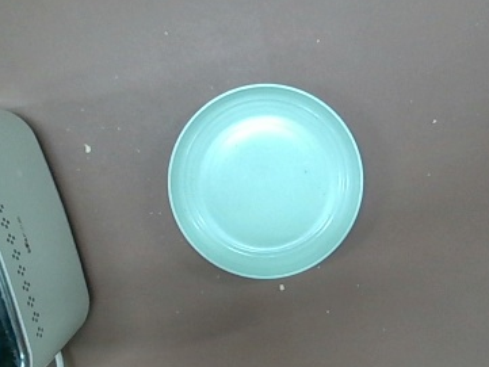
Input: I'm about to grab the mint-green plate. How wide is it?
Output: 19.8 centimetres.
